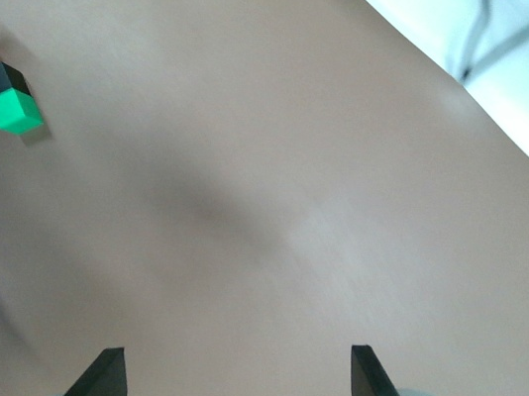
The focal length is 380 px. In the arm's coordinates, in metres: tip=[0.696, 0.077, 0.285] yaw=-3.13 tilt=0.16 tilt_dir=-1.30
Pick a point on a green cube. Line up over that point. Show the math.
Green cube: at (14, 108)
Going straight down, the gripper lands at: (263, 273)
Gap right in the image ≈ -0.274 m
Gap up in the image ≈ 0.190 m
Image right, in the arm's axes = (cos(yaw), sin(yaw)) = (cos(-3.13), sin(-3.13)) = (-1.000, -0.012)
Image up, in the arm's axes = (-sin(yaw), cos(yaw)) = (0.012, -1.000)
Move = gap right × image right + gap up × image up = -0.274 × (-1.000, -0.012) + 0.190 × (0.012, -1.000) = (0.276, -0.187) m
Goal = tip + move = (0.696, 0.077) + (0.276, -0.187) = (0.972, -0.110) m
Distance to move = √(0.276² + (-0.187)²) = 0.333 m
Lined up before the move (within 0.02 m)? 0.333 ≥ 0.02, so no
